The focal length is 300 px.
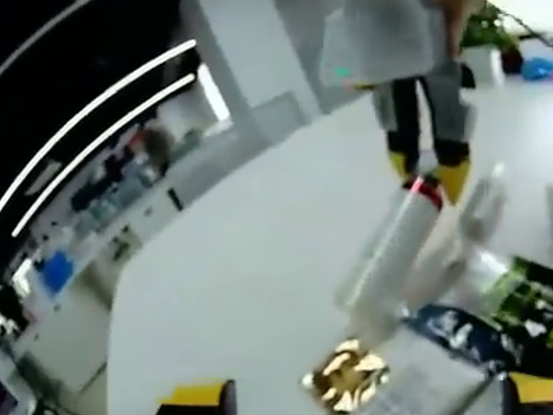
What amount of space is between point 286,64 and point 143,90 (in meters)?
2.83

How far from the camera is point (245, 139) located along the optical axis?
4.891 feet

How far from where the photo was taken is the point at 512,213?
9.53 inches

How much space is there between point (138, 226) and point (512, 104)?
2390mm

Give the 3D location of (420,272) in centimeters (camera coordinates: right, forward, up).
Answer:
(13.5, 25.0, -6.1)

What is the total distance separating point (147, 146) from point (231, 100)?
2.11 m

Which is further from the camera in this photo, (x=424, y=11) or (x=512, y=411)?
(x=424, y=11)

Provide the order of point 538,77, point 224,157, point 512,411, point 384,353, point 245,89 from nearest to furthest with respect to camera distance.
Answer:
point 512,411 < point 384,353 < point 538,77 < point 224,157 < point 245,89

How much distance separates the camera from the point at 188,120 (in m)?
4.46

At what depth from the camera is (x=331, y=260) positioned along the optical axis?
34.5cm

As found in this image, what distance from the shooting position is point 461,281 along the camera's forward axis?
0.21 m

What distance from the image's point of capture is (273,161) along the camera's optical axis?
93.9 centimetres

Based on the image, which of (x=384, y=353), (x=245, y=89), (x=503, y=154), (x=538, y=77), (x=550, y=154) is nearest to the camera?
(x=384, y=353)

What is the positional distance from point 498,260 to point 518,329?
0.259 ft

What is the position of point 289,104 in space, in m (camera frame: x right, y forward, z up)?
(0.059, 1.974, 0.716)

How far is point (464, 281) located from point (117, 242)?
177.38 inches

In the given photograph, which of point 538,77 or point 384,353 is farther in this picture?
point 538,77

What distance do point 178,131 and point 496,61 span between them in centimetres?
446.2

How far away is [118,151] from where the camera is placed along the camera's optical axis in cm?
433.5

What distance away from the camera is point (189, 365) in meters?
0.32

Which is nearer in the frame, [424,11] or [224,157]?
[424,11]

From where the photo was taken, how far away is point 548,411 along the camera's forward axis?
0.04 meters

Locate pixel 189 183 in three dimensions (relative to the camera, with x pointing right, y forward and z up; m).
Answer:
(-0.402, 1.309, 0.116)
